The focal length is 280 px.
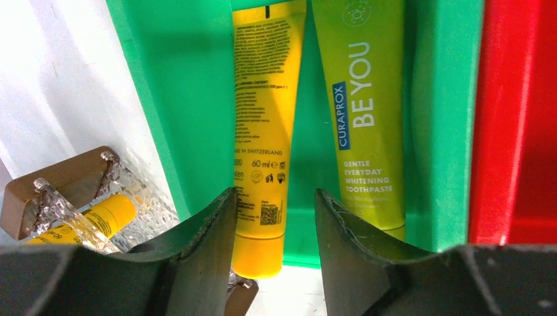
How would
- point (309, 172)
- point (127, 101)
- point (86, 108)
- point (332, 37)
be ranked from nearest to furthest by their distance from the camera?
point (332, 37)
point (309, 172)
point (127, 101)
point (86, 108)

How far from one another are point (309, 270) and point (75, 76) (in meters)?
0.252

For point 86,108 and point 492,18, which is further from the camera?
point 86,108

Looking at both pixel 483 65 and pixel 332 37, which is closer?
pixel 483 65

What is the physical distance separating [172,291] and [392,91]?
0.373ft

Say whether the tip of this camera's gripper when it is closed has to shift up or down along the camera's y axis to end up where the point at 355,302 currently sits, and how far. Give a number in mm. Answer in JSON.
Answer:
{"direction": "down", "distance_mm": 18}

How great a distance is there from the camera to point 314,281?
231mm

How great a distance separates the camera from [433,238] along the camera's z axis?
97 mm

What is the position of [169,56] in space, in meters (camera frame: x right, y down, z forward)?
(-0.048, -0.044, 0.122)

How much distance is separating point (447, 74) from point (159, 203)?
241 millimetres

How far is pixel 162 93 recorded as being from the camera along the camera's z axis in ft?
0.391

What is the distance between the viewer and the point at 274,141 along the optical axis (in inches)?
5.76

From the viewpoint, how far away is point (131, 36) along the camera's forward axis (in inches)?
4.19

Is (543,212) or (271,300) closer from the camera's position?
(543,212)

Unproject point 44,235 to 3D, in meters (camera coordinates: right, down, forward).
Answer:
(-0.167, 0.054, 0.198)

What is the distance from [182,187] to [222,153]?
0.035 metres

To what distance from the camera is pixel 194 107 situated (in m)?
0.137

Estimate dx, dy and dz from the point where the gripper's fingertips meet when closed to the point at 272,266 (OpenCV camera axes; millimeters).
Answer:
(-3, 39, 3)

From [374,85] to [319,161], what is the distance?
0.071 metres

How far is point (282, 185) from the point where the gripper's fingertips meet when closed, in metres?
0.006

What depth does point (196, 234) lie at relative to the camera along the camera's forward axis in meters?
0.084

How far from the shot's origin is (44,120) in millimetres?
274

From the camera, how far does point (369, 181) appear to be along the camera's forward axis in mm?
127

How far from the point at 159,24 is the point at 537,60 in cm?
16.7

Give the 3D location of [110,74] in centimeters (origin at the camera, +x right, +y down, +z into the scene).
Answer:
(-13.4, -6.6, 22.1)

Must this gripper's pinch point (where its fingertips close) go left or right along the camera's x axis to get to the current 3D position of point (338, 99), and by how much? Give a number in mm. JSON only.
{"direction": "right", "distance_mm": 29}

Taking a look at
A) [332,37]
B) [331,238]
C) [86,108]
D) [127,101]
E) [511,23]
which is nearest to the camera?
[511,23]
